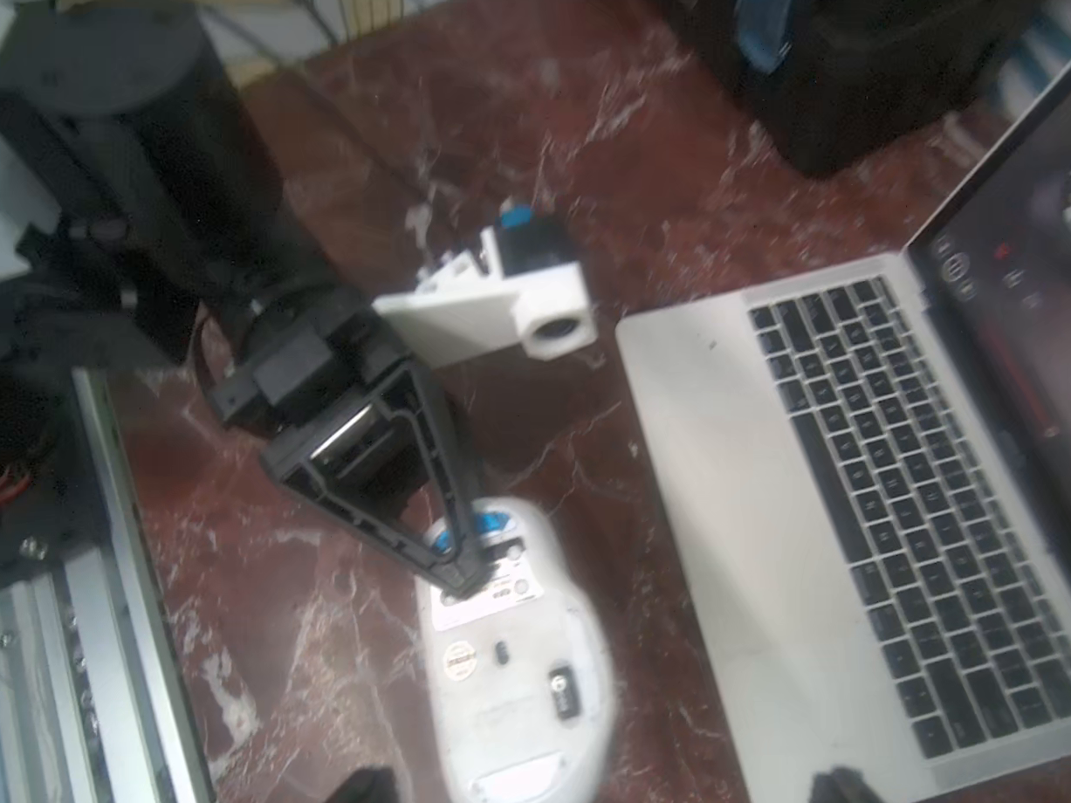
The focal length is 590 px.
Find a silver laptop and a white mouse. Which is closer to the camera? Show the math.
Silver laptop: pixel (1053, 463), depth ≈ 34.3 cm
White mouse: pixel (511, 646), depth ≈ 20.4 cm
Comparison: 20.4 < 34.3
Closer: white mouse
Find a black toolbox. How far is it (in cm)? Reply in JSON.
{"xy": [907, 20], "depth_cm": 35.7}
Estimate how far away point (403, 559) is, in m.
0.212
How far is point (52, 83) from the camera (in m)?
0.180
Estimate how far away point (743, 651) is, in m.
0.332
